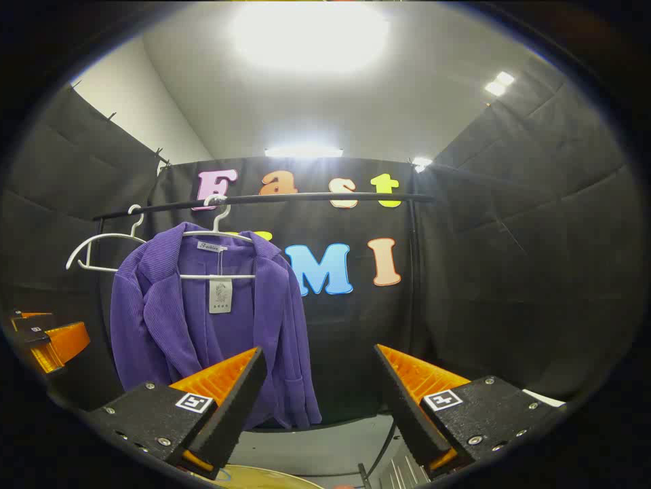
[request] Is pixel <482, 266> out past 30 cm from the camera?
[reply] Yep.
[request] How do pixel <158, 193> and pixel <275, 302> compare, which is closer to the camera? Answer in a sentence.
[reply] Pixel <275, 302> is nearer.
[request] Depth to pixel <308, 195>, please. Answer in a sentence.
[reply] The camera is 41.8 cm from pixel <308, 195>.
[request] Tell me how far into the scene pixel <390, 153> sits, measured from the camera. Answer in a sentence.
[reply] It's 302.4 cm away.
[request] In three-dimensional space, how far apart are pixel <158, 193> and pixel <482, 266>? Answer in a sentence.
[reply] It's about 185.0 cm.
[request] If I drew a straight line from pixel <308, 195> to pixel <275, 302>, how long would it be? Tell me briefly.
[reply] About 24.4 cm, straight-line.
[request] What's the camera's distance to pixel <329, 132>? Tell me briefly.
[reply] Looks like 260.4 cm.
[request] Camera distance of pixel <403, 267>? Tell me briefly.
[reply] Around 114.3 cm.
